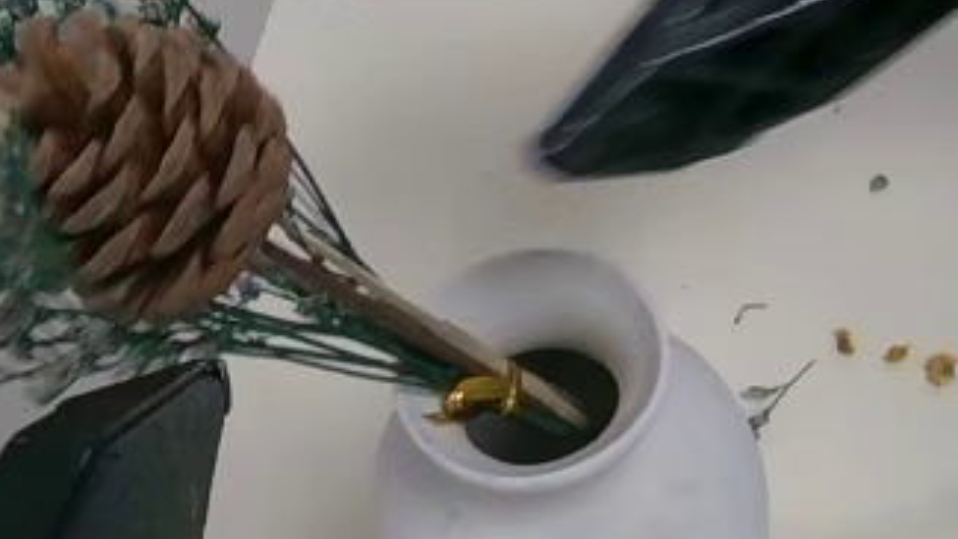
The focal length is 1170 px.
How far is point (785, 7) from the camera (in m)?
0.13
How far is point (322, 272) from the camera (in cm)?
16.1
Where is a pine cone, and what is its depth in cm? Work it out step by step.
Location: (160, 142)
Opposite edges: (119, 23), (206, 301)
Apparent span = sqrt((206 - 119)**2 + (301 - 23)**2) = 291 px
True span ~ 3.1 cm
Depth = focal length * true span / apparent span = 1170 * 3.1 / 291 = 12.5 cm
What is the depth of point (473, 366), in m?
0.18
